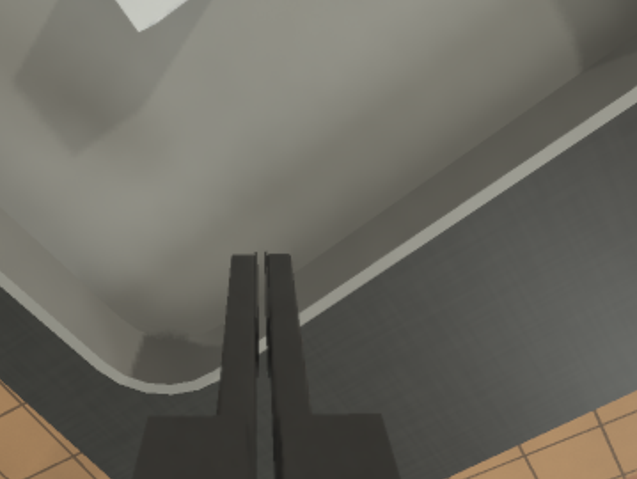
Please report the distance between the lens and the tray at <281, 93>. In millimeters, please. 167 mm
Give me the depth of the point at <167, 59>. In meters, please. 0.158 m
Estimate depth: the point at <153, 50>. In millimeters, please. 157 mm
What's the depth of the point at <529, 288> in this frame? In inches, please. 8.4 in
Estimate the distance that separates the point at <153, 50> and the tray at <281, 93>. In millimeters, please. 40 mm
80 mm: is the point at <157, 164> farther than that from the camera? yep
